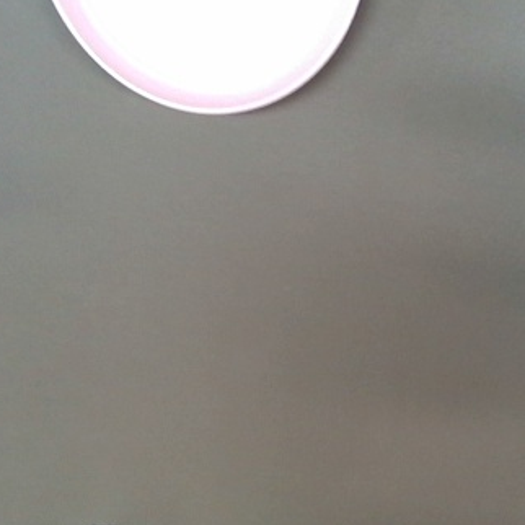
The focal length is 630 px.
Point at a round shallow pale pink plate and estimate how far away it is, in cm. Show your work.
Position in the image: (214, 22)
Edges: (66, 22), (349, 22)
Apparent size = 349 - 66 = 283 px
Actual size ≈ 17.6 cm
Depth = focal length × actual size / apparent size = 630 × 17.6 / 283 = 39.2 cm
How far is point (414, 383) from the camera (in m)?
0.547
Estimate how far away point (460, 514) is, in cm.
61.7
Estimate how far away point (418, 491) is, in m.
0.601
